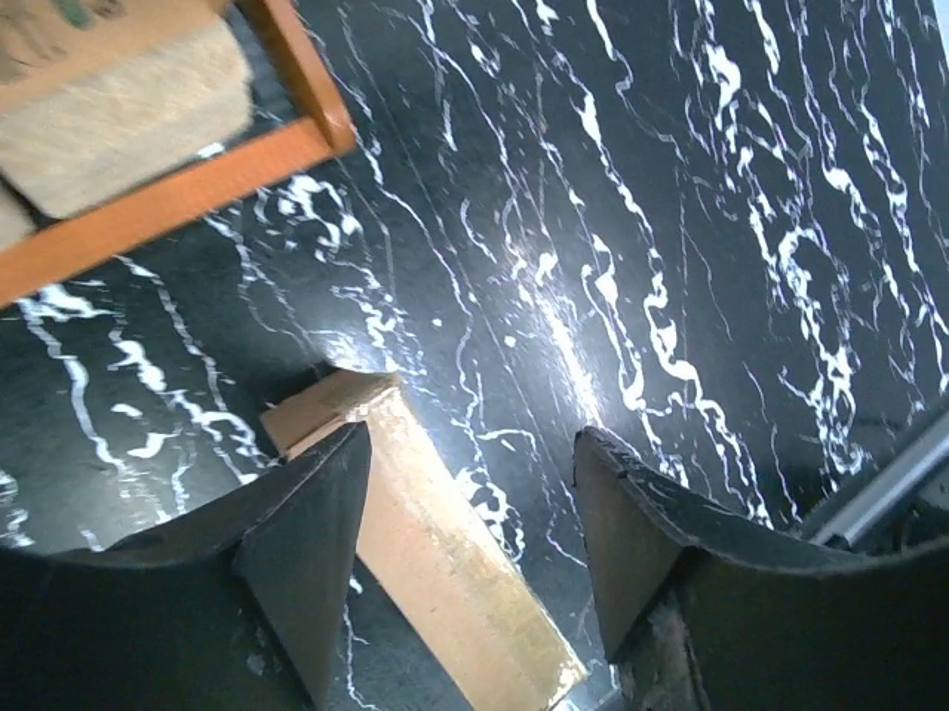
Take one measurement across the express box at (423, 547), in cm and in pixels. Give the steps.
True size: about 5.0 cm
Edges: (378, 581), (475, 511)
Size in the image = sqrt((475 - 378)^2 + (581 - 511)^2) = 120 px
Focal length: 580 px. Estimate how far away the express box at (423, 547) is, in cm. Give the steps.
Depth = focal length * true size / size in the image = 580 * 5.0 / 120 = 24.2 cm
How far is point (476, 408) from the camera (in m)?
0.353
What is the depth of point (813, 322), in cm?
46.4
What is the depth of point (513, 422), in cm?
36.3
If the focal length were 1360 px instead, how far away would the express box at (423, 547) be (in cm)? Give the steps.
Depth = focal length * true size / size in the image = 1360 * 5.0 / 120 = 56.7 cm
